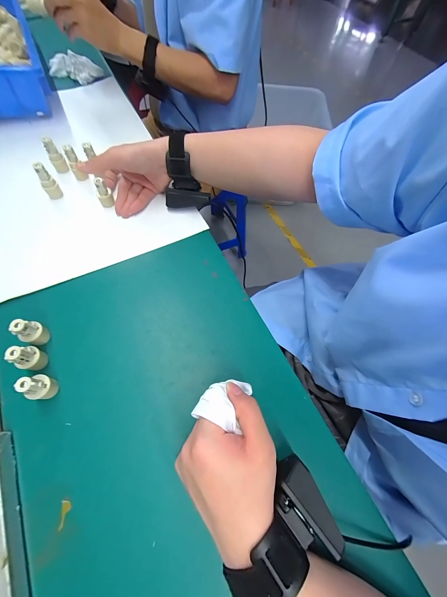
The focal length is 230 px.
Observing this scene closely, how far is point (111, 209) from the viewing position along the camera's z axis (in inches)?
14.93

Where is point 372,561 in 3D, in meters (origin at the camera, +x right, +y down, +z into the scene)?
(0.137, 0.241, 0.215)

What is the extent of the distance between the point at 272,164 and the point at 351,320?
0.710 feet

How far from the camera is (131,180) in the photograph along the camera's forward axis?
38.0 centimetres

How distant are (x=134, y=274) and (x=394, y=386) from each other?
1.075ft

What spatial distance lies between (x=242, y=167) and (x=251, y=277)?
109.3cm

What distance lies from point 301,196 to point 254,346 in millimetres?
225

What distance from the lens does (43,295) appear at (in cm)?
30.4

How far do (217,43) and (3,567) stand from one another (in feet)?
2.451

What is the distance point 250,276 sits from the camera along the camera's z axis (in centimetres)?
139.6

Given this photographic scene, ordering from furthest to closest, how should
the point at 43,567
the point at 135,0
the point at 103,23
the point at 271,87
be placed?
1. the point at 271,87
2. the point at 135,0
3. the point at 103,23
4. the point at 43,567

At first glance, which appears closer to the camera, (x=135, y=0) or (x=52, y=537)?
(x=52, y=537)

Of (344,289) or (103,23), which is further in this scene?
(103,23)

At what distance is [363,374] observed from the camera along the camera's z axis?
260 millimetres

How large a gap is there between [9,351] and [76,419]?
0.317 feet

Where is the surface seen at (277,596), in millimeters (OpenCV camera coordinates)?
(36, 197, 155)

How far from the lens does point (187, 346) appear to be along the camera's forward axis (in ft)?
0.952

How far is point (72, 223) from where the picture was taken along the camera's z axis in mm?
373

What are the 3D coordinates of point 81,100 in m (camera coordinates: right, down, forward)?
(-0.316, -0.439, 0.521)

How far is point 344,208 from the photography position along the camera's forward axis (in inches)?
10.40

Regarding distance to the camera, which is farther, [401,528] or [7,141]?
[7,141]

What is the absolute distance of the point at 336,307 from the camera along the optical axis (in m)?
0.352

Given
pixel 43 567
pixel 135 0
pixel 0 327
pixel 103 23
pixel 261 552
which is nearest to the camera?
pixel 261 552
